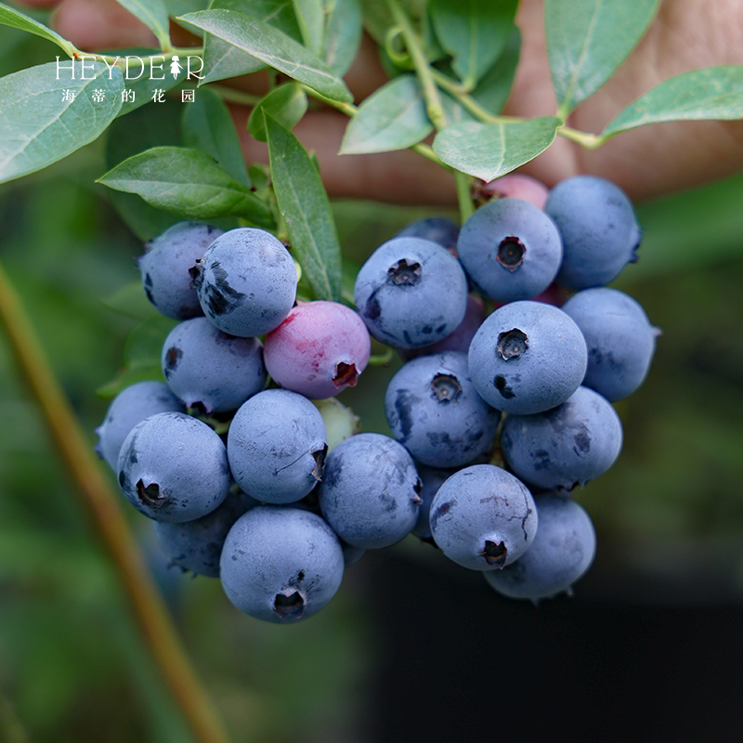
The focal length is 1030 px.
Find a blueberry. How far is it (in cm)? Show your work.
Position in the image: (280, 564)
Edges: (220, 563), (344, 565)
Span in pixels = √((344 − 220)² + (565 − 563)²) = 124 px
Actual span ≈ 1.8 cm
Depth = focal length × actual span ÷ span in pixels = 1030 × 1.8 ÷ 124 = 15.0 cm
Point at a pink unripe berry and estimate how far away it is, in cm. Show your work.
Position in the image: (318, 349)
Edges: (267, 370), (367, 330)
Span in pixels = √((367 − 267)² + (370 − 330)²) = 108 px
Actual span ≈ 1.6 cm
Depth = focal length × actual span ÷ span in pixels = 1030 × 1.6 ÷ 108 = 15.3 cm
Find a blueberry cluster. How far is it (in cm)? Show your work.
Position in the image: (446, 398)
Edges: (116, 473), (650, 324)
Span in pixels = √((650 − 116)² + (473 − 324)²) = 554 px
Actual span ≈ 8.3 cm
Depth = focal length × actual span ÷ span in pixels = 1030 × 8.3 ÷ 554 = 15.4 cm
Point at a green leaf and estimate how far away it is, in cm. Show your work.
Position in the image: (306, 212)
Edges: (268, 115), (333, 299)
Span in pixels = √((333 − 268)² + (299 − 115)²) = 195 px
Actual span ≈ 3.0 cm
Depth = focal length × actual span ÷ span in pixels = 1030 × 3.0 ÷ 195 = 15.8 cm
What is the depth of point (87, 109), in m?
0.148
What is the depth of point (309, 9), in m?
0.172
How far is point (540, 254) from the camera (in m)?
0.161
